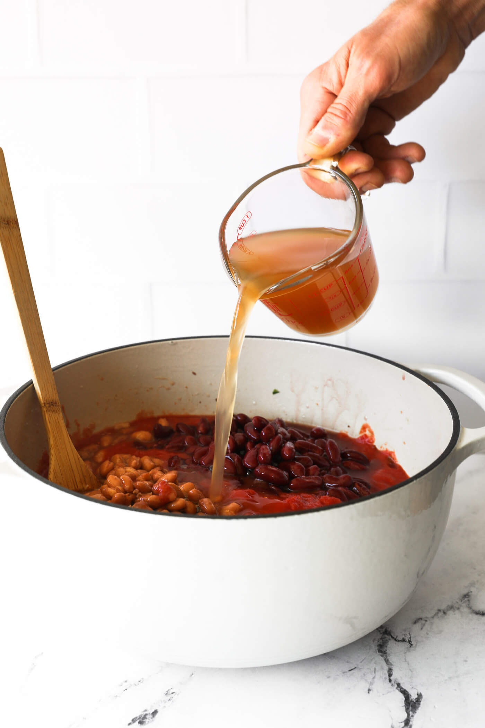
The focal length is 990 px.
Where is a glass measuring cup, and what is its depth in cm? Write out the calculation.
Position in the image: (305, 246)
Edges: (264, 176), (348, 328)
Size in pixels = sqrt((348 - 264)^2 + (328 - 176)^2) = 174 px
Actual size: about 9.6 cm
Depth = focal length * actual size / size in pixels = 990 * 9.6 / 174 = 54.6 cm
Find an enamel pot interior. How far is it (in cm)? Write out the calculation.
Position in the image: (262, 373)
Edges: (26, 387), (451, 405)
Size in pixels = sqrt((451 - 26)^2 + (405 - 387)^2) = 425 px
Actual size: about 27.2 cm
Depth = focal length * actual size / size in pixels = 990 * 27.2 / 425 = 63.4 cm
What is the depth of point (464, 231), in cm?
72.8
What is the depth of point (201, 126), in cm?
71.3
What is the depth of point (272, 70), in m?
0.694
